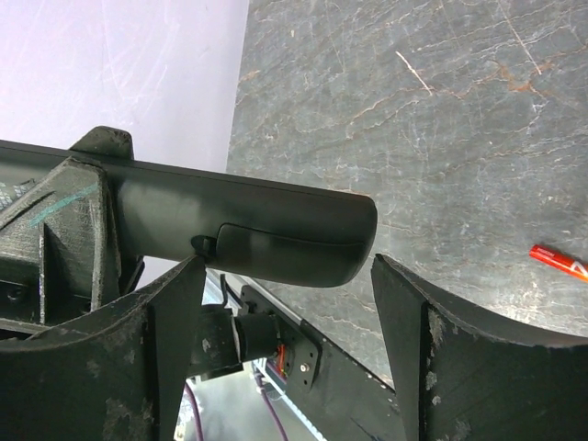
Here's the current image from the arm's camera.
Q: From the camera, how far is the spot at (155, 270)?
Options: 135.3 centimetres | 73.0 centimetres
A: 73.0 centimetres
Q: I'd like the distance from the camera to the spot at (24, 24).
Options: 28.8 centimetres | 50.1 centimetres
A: 50.1 centimetres
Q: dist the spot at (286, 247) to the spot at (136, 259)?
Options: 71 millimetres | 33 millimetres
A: 71 millimetres
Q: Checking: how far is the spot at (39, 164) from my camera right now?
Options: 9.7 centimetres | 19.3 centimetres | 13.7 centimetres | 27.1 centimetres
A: 13.7 centimetres
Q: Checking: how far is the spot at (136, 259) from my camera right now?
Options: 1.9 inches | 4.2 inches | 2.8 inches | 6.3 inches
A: 6.3 inches
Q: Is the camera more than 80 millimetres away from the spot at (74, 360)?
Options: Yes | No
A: No
